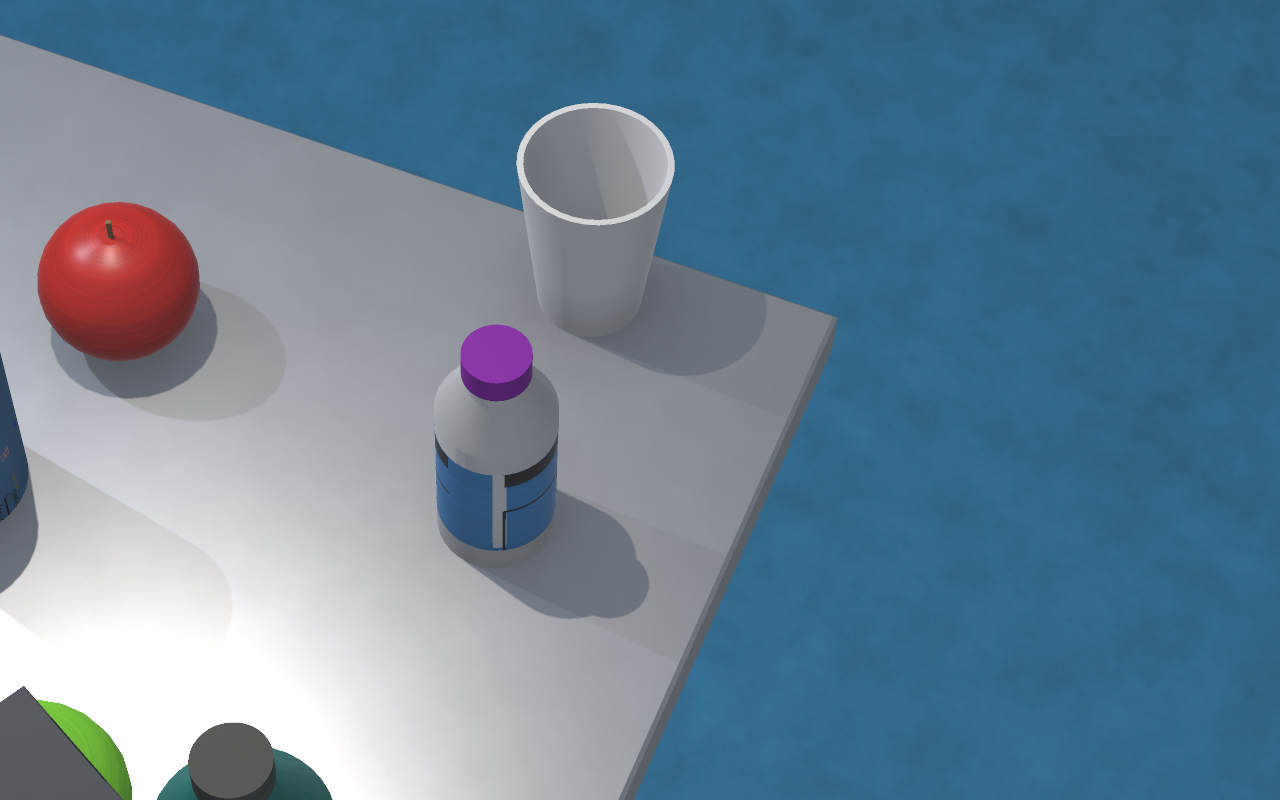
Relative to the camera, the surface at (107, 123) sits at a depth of 5 feet.
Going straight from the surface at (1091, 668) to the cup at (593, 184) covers 3 feet.
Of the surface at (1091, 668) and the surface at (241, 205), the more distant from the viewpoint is the surface at (1091, 668).
